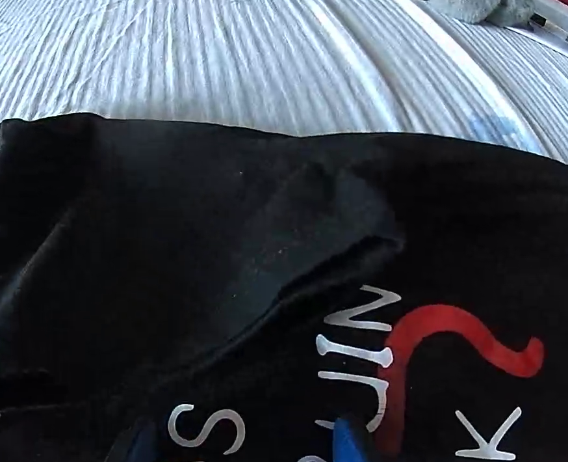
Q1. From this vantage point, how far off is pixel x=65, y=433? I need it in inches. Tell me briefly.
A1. The depth of pixel x=65, y=433 is 3.9 in.

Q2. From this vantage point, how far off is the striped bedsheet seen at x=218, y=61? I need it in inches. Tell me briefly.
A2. The depth of the striped bedsheet seen at x=218, y=61 is 9.2 in.

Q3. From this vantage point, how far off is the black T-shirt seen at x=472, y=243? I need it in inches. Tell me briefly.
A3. The depth of the black T-shirt seen at x=472, y=243 is 5.9 in.

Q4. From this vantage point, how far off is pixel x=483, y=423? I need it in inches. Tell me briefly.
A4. The depth of pixel x=483, y=423 is 4.2 in.

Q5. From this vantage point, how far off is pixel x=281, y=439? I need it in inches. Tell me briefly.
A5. The depth of pixel x=281, y=439 is 4.0 in.

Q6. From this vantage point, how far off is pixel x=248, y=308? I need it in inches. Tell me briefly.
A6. The depth of pixel x=248, y=308 is 4.6 in.

